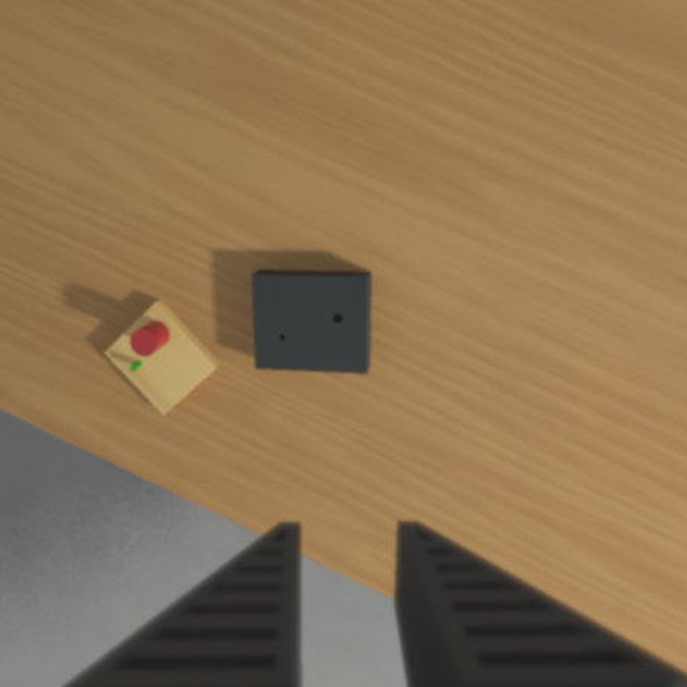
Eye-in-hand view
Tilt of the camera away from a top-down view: 18°
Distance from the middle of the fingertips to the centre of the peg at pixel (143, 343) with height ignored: 195 millimetres
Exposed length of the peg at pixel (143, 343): 25 millimetres
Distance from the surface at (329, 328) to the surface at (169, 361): 127 millimetres
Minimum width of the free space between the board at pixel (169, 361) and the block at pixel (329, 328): 33 millimetres
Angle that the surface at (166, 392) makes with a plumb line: 90°
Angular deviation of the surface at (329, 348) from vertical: 90°
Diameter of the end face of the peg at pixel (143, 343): 20 millimetres
